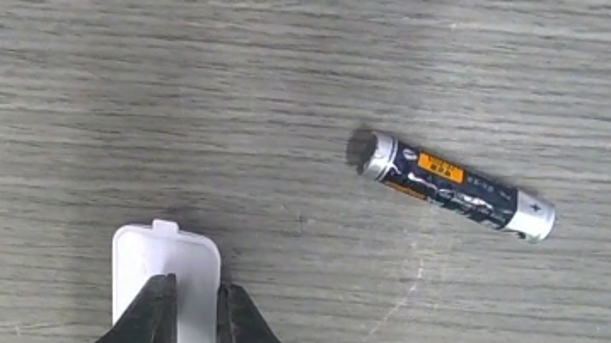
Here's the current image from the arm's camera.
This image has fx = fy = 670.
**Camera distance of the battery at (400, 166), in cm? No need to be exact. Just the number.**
14

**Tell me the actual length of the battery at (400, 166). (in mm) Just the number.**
45

